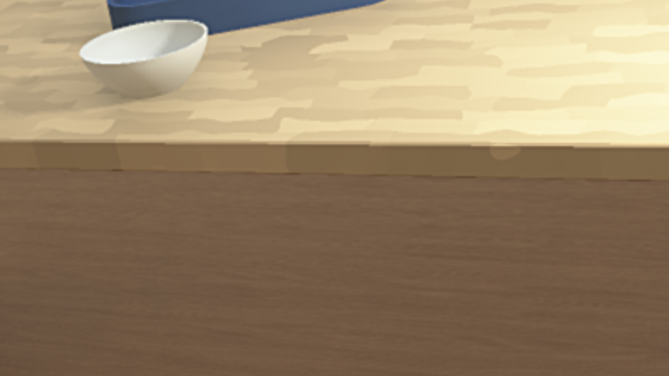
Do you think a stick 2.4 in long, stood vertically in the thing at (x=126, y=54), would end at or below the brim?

no

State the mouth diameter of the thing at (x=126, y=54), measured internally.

around 4.7 in

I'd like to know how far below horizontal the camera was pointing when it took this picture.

around 25 degrees

